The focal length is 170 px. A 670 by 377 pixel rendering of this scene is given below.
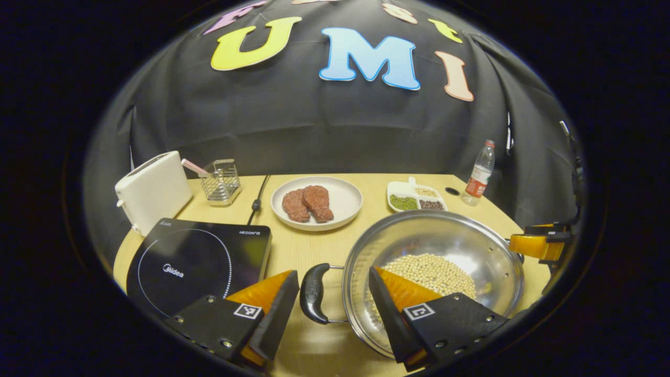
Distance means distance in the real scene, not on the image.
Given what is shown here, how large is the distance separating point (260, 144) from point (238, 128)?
0.11 m

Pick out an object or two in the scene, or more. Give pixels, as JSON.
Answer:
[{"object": "cable", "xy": [257, 202]}, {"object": "wire holder", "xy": [221, 180]}, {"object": "induction cooktop", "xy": [196, 259]}, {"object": "white toaster", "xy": [151, 191]}]

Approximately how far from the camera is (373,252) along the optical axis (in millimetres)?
207

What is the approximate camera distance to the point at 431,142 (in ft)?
1.89

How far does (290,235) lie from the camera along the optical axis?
312 millimetres

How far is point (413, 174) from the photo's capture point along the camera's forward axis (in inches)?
23.89

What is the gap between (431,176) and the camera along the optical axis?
58.9 cm

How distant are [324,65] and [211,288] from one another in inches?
26.64

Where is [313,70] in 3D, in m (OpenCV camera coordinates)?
(-0.070, -0.450, 0.405)

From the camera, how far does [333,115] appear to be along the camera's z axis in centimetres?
50.3

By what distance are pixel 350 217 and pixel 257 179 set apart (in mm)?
381

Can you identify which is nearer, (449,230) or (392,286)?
(392,286)

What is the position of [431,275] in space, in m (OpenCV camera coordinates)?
(0.147, 0.145, 0.194)

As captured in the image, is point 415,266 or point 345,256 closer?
point 415,266

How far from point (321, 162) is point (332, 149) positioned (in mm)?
66

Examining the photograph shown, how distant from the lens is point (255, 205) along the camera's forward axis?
0.35 m

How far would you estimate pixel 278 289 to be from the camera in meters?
0.11

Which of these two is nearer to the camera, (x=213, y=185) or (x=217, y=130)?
(x=213, y=185)
